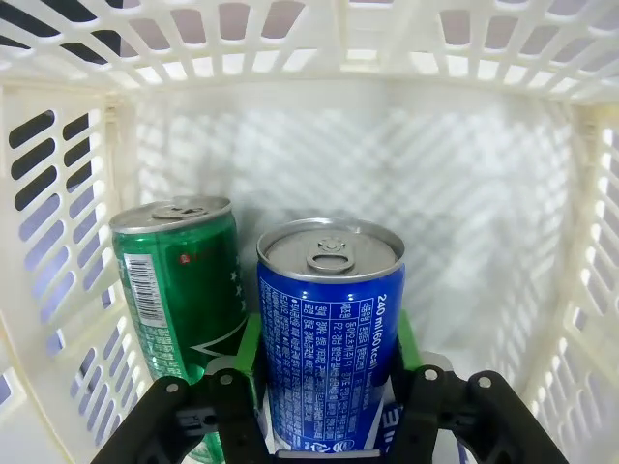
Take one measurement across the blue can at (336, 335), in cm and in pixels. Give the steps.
True size ≈ 4.8 cm
Endpoints: (262, 335), (397, 335)
Apparent size = 397 - 262 = 135 px
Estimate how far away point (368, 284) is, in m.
0.105
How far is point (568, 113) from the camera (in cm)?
12.6
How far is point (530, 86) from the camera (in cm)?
11.4
